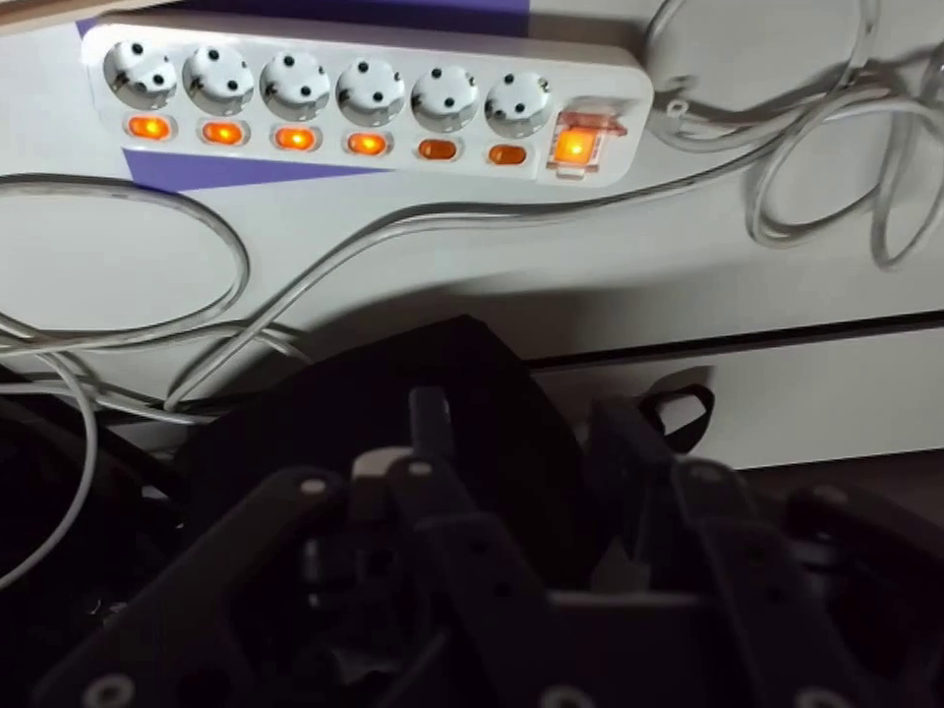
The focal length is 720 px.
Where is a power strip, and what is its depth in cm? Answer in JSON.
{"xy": [214, 85], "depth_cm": 41.4}
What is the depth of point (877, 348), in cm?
58.7
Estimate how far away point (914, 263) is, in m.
0.533
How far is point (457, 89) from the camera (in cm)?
41.6
